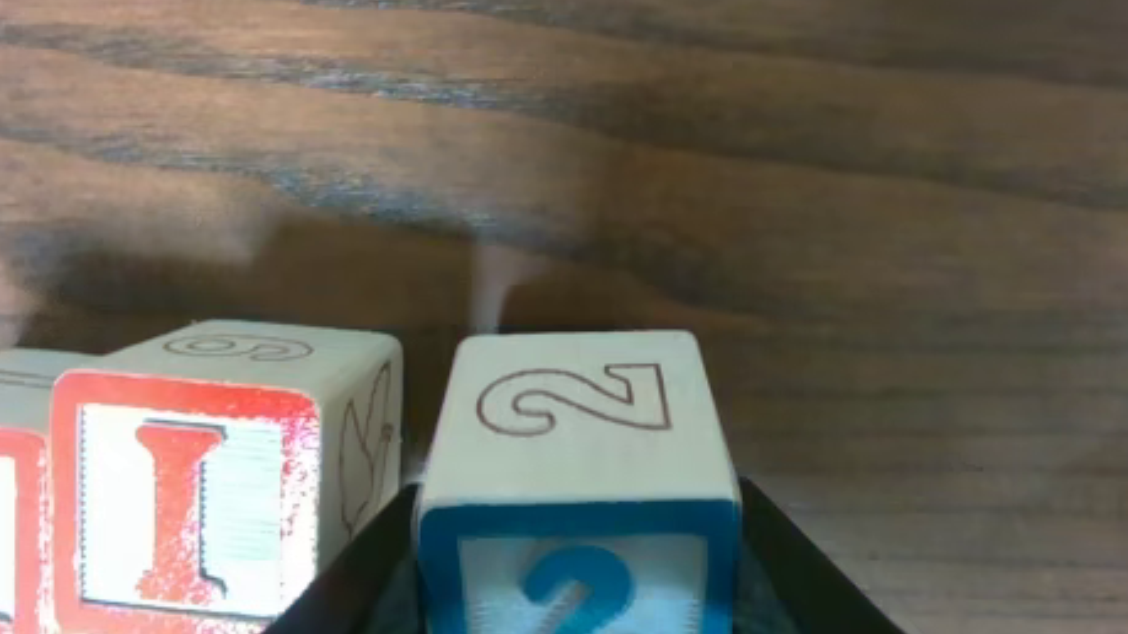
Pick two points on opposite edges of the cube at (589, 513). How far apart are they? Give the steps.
Physical size ≈ 3.0 cm
Edge pixels: (418, 515), (738, 512)
Size in pixels = √((738 - 418)² + (515 - 512)²) = 320 px
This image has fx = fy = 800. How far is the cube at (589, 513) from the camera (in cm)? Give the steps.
Depth = focal length · physical size / size in pixels = 800 · 3.0 / 320 = 7.5 cm
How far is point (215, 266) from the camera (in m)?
0.112
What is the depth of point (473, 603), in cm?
7.6
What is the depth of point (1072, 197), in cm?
10.2
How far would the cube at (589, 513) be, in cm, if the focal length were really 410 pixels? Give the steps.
Depth = focal length · physical size / size in pixels = 410 · 3.0 / 320 = 3.8 cm
